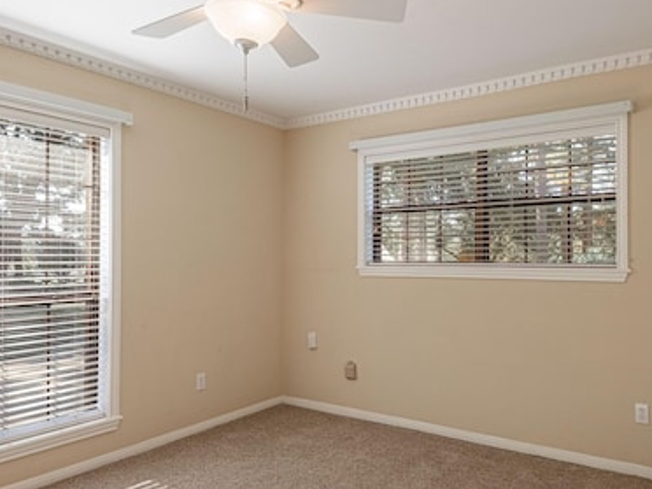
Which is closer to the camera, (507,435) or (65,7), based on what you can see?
(65,7)

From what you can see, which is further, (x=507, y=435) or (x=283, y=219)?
(x=283, y=219)

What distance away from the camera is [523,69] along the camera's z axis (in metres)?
3.39

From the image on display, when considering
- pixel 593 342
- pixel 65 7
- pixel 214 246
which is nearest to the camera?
pixel 65 7

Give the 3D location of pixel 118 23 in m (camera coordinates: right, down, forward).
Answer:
(-1.05, -1.13, 2.91)

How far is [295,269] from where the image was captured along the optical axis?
4754 mm

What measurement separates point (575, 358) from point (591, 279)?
498 millimetres

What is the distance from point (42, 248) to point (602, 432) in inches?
135

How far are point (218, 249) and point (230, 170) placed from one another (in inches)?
24.3

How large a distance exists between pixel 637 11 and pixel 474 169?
1460mm

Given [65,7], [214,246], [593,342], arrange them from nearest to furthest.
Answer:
[65,7], [593,342], [214,246]

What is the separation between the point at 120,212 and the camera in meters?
3.59

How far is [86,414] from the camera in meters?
3.50

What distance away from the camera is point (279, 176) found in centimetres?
479

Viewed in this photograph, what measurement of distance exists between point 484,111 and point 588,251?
1170mm

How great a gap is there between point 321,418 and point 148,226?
1.95 metres

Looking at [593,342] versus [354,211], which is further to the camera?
[354,211]

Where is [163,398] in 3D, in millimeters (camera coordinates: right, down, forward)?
(-1076, 1035, 3864)

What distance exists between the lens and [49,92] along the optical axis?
3254 millimetres

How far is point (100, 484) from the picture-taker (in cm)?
323

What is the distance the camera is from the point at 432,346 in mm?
3941

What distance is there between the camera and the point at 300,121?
15.4 feet

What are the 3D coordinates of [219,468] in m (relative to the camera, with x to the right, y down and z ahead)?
(-0.62, 1.34, 3.41)
